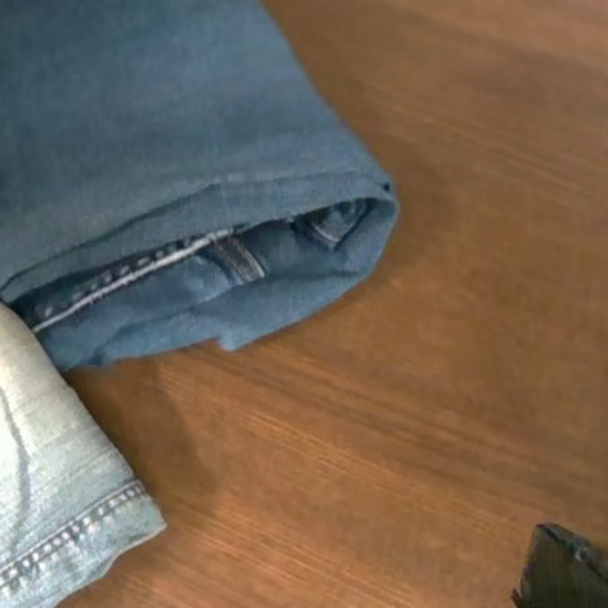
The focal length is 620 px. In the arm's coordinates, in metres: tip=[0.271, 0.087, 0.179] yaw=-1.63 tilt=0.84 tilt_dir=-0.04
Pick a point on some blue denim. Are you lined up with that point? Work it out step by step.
Blue denim: at (175, 192)
Going straight down, the gripper lands at: (233, 581)
Offset right in the image: about -0.025 m
Offset up in the image: about 0.156 m
Image right, in the arm's axes = (cos(yaw), sin(yaw)) = (cos(-1.63), sin(-1.63)) = (-0.059, -0.998)
Image up, in the arm's axes = (-sin(yaw), cos(yaw)) = (0.998, -0.059)
Move = offset right * image right + offset up * image up = -0.025 * (-0.059, -0.998) + 0.156 * (0.998, -0.059) = (0.157, 0.016) m
Target = tip + move = (0.271, 0.087) + (0.157, 0.016) = (0.428, 0.103) m
Distance to move = sqrt(0.157^2 + 0.016^2) = 0.158 m
Lined up (within 0.02 m)? 0.158 >= 0.02, so no
